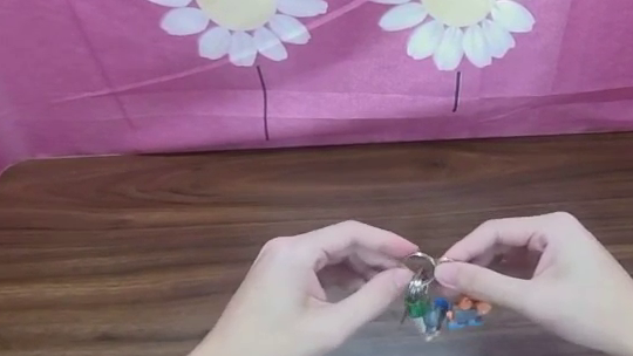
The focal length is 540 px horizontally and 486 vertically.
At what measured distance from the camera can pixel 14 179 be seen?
721mm

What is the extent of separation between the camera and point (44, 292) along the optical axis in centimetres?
59.9

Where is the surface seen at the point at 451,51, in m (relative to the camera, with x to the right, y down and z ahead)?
(0.150, -0.157, 0.584)

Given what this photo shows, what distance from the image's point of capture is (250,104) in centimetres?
66.0

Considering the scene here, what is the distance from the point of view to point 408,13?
1.859 ft

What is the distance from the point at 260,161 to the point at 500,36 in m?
0.341

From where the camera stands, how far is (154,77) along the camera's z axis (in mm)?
638

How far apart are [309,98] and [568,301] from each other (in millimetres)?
429

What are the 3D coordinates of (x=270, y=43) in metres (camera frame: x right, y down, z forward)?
(-0.048, -0.160, 0.587)

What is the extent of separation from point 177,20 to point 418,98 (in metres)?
0.275

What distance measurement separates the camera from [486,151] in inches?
26.20

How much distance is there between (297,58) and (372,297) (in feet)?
1.241

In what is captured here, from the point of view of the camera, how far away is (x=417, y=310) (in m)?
0.382

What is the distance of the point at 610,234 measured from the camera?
1.830ft

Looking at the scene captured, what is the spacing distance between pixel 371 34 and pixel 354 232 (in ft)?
1.114

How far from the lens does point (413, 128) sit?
66.3cm

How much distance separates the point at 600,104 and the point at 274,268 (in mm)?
521

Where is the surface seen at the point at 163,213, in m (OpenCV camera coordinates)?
(-0.172, 0.044, 0.654)
